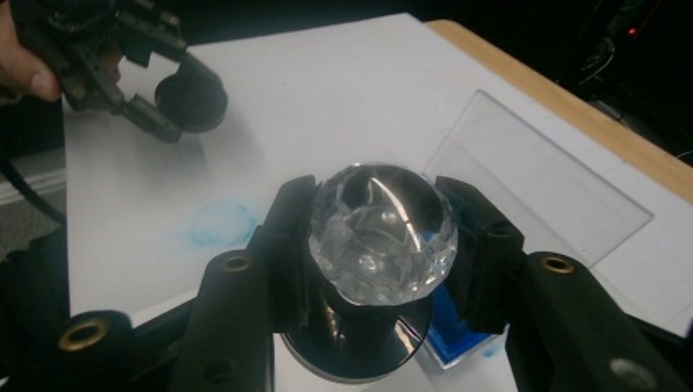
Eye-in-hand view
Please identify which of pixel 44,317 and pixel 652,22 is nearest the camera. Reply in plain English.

Between pixel 44,317 and pixel 652,22, the one more in the foreground is pixel 44,317.

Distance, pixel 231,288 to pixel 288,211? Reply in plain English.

Between pixel 231,288 and pixel 288,211, the distance is 0.027 m.

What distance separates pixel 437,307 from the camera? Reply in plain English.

The camera depth at pixel 437,307 is 0.227 m.

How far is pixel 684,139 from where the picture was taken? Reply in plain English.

By my estimate, pixel 684,139 is 1.437 m from the camera.

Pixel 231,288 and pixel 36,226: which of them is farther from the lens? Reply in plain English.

Given pixel 231,288 and pixel 36,226, the farther one from the lens is pixel 36,226.

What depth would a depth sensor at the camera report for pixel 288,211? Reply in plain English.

The image puts pixel 288,211 at a depth of 0.086 m.

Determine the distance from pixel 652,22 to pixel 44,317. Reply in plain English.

Pixel 652,22 and pixel 44,317 sit about 2.159 m from each other.

